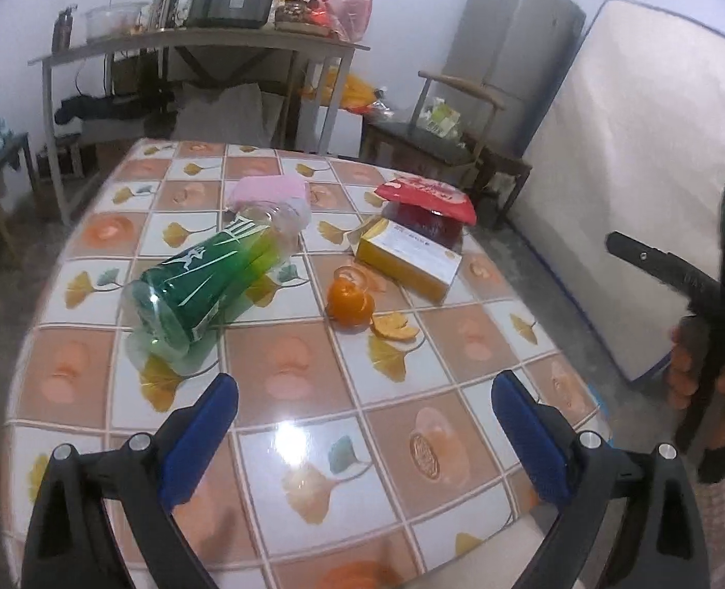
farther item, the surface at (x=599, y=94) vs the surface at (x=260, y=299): The surface at (x=599, y=94).
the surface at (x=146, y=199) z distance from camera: 35 cm.
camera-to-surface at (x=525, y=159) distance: 165 cm.
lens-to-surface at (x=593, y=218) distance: 124 cm.
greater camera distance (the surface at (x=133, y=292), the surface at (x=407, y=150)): The surface at (x=407, y=150).
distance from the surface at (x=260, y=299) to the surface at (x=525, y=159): 194 cm.
